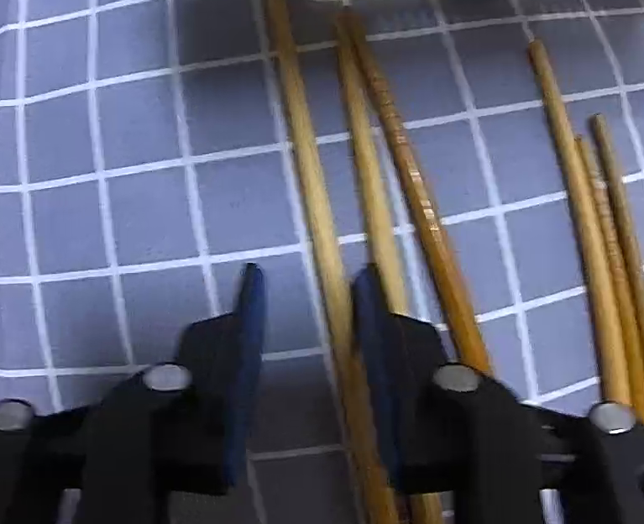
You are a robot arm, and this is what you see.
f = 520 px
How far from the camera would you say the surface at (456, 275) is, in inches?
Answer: 5.2 inches
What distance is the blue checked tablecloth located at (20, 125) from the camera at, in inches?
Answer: 5.4 inches
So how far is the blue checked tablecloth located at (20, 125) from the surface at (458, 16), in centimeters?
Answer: 13.8 centimeters
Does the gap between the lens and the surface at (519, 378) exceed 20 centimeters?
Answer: No
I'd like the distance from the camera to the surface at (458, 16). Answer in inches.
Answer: 5.3 inches
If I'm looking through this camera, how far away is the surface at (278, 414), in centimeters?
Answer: 13.3 centimeters
